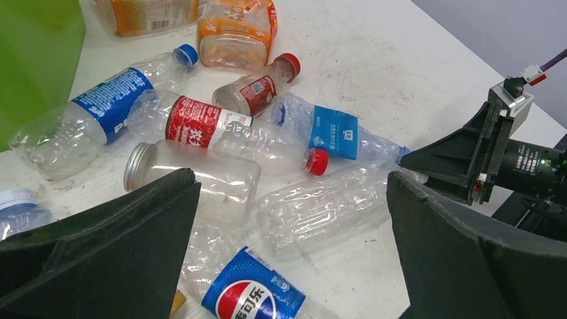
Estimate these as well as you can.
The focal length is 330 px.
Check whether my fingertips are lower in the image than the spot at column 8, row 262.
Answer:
no
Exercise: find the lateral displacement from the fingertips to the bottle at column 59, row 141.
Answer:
left by 23.9cm
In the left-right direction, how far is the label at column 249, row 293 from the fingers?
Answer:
left by 4.0cm
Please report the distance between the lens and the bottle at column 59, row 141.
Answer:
approx. 33.1cm
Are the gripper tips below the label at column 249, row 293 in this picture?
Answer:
no
